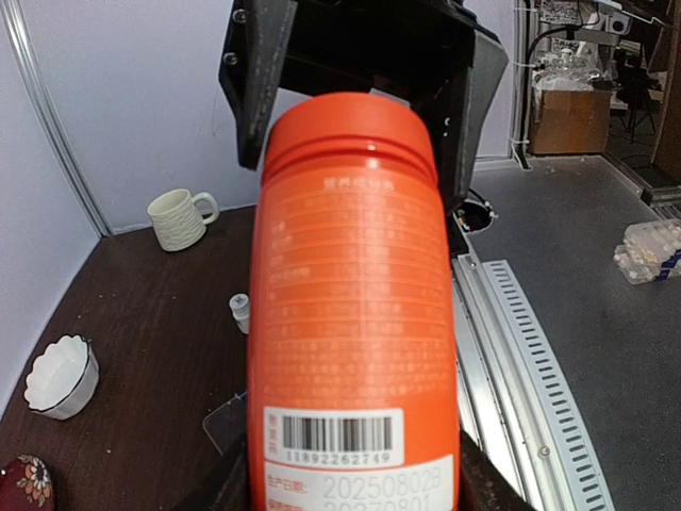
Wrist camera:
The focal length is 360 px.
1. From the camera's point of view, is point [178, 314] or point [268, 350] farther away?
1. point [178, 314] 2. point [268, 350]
1
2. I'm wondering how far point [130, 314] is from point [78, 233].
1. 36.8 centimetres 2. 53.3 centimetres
1
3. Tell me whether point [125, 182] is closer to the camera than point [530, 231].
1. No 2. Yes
1
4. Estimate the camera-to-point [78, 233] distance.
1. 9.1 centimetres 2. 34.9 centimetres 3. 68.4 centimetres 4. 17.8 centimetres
3
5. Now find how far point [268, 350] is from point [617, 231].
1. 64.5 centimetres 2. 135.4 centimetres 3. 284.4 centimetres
1
